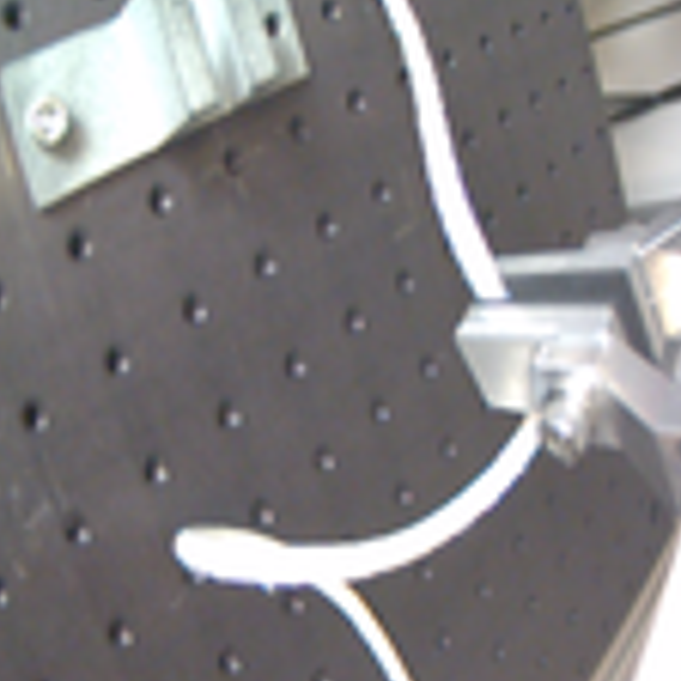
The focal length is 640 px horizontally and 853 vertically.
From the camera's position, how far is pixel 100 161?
0.16 meters

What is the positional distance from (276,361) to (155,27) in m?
0.08

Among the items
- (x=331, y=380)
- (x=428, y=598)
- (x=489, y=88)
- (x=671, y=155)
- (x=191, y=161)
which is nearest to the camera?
(x=191, y=161)

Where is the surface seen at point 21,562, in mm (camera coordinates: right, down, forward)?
(-82, 43, 147)

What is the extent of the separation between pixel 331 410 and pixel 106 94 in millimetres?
100

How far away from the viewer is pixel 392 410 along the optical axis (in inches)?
8.58

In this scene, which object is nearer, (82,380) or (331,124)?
(82,380)

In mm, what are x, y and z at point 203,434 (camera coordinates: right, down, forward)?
(-39, 20, 178)

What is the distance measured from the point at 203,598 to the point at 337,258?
90 millimetres

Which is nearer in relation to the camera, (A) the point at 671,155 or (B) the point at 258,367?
(B) the point at 258,367

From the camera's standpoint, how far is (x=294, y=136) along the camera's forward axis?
0.649 ft

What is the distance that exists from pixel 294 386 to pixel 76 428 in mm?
68

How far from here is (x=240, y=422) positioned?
0.18m

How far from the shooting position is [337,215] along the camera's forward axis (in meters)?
0.20

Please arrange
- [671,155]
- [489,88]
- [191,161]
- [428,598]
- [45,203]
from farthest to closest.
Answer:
[671,155]
[489,88]
[428,598]
[191,161]
[45,203]

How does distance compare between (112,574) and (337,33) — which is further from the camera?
(337,33)

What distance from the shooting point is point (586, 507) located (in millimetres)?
290

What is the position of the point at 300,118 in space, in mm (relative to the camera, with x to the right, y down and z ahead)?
(-13, -53, 197)

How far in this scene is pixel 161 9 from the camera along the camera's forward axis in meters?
0.14

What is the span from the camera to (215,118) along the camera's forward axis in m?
0.18

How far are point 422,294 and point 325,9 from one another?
83 millimetres

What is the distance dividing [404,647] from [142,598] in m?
0.10

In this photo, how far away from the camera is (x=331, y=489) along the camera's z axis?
203 mm
